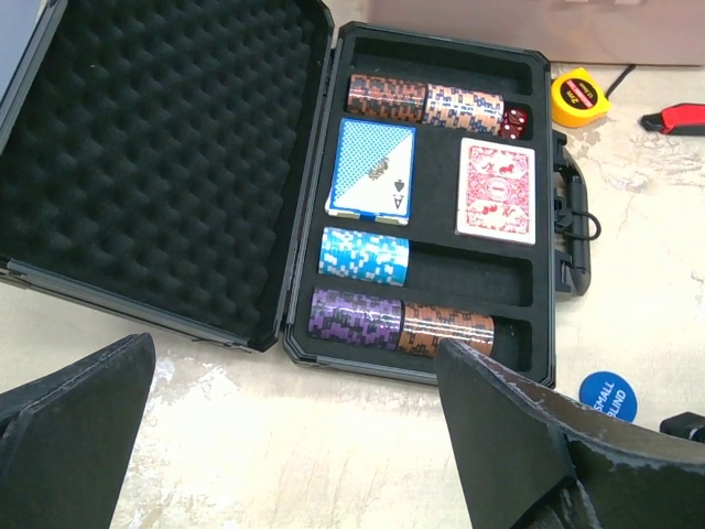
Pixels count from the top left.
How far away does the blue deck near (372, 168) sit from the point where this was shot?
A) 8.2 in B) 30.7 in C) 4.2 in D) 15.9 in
D)

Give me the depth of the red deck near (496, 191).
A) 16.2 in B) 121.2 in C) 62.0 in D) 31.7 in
A)

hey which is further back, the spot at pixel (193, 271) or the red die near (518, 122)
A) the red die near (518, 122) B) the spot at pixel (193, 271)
A)

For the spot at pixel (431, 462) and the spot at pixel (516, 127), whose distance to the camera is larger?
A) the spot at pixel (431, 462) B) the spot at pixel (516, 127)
B)

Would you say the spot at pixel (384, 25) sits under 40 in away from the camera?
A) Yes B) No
A)

